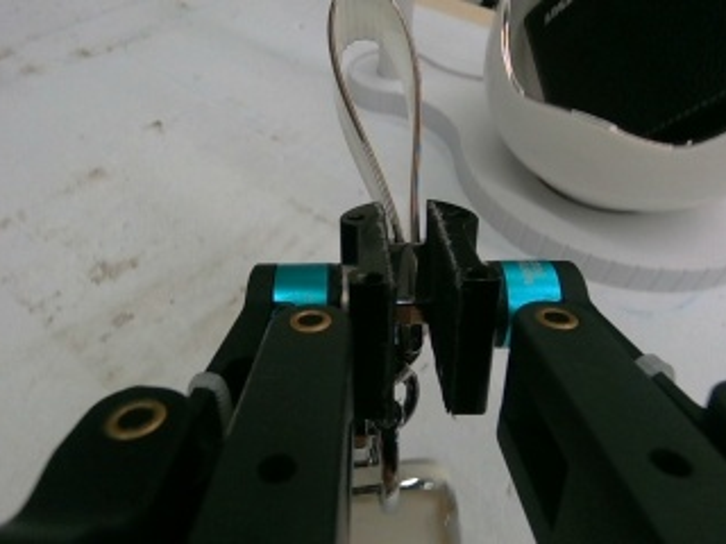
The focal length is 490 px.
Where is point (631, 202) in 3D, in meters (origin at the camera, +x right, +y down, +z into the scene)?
(0.111, -0.029, 0.203)

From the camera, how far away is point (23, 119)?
301 millimetres

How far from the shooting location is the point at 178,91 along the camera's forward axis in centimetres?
32.1

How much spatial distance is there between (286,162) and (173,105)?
9.7 cm

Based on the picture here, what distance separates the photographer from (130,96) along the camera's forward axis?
31.8cm

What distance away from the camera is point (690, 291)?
218mm

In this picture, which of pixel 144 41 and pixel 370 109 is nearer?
pixel 370 109

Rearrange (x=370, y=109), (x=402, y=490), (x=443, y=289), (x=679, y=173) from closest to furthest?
1. (x=443, y=289)
2. (x=402, y=490)
3. (x=679, y=173)
4. (x=370, y=109)

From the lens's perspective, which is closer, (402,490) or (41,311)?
(402,490)

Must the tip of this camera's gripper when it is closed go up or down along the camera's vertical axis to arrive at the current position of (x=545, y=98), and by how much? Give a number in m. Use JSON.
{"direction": "up", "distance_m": 0.089}

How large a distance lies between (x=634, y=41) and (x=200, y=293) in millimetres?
206

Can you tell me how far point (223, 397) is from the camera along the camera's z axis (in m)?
0.071

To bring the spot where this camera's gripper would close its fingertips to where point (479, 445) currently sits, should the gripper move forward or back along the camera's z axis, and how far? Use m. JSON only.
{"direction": "forward", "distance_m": 0.061}

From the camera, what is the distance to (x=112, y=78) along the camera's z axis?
1.091 ft

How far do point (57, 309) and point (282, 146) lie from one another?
0.142 meters

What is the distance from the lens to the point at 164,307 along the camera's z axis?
0.207m

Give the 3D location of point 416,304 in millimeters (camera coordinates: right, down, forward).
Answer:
(12, 7, 110)

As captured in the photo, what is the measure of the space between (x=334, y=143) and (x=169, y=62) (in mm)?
156

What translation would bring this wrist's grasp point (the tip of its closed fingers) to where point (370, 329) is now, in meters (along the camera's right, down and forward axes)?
(-0.008, 0.004, -0.024)

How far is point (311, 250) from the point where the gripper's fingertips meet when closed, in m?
0.122

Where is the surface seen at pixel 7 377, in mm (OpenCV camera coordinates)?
(-134, 40, 185)

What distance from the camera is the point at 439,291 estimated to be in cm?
10.2

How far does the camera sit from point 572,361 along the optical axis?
66 mm

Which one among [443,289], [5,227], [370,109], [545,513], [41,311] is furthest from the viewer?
[370,109]

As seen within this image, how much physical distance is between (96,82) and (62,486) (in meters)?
0.351

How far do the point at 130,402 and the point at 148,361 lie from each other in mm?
142

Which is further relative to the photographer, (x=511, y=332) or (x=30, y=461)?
(x=30, y=461)
